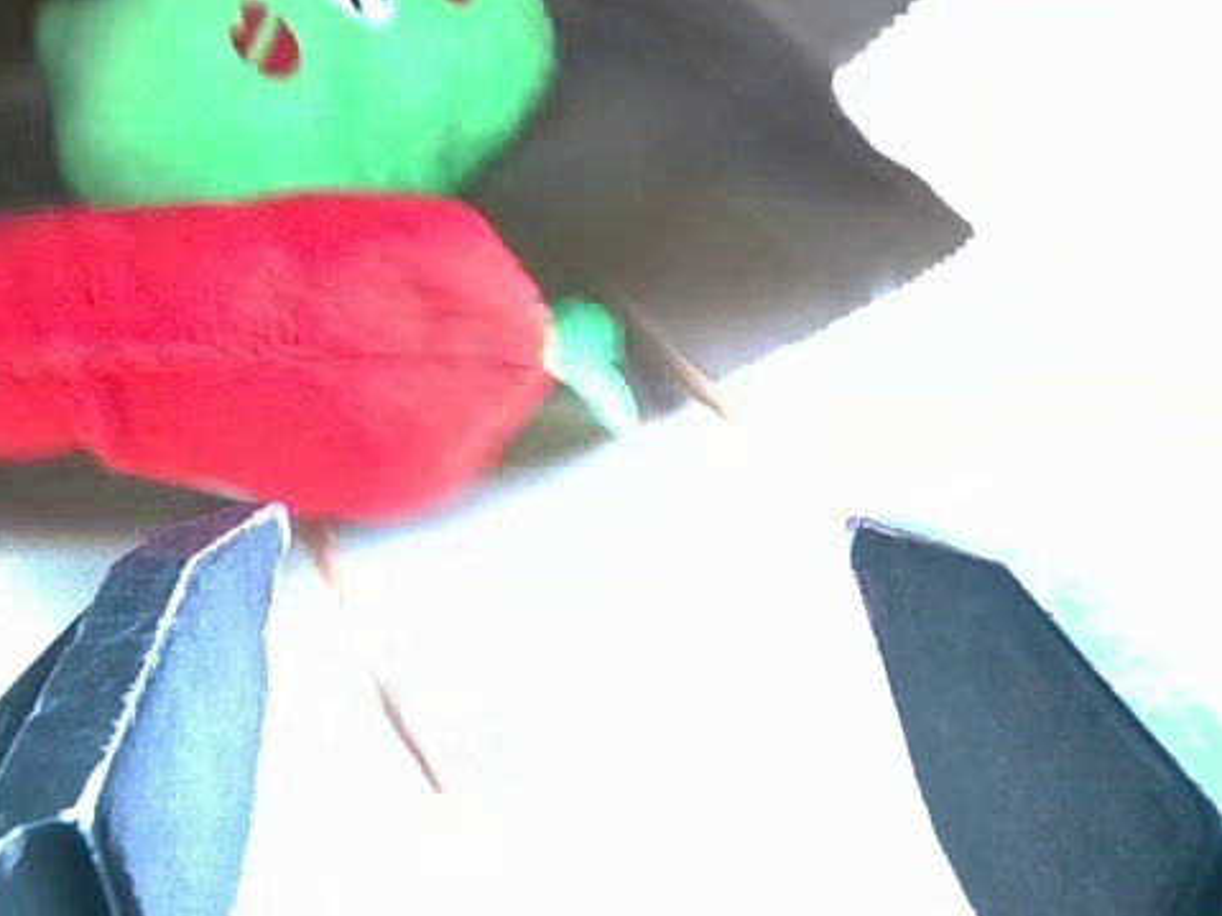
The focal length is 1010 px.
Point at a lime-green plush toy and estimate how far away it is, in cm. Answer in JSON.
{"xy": [315, 54], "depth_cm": 20.4}
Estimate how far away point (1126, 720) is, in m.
0.065
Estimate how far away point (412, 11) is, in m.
0.214
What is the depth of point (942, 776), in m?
0.087
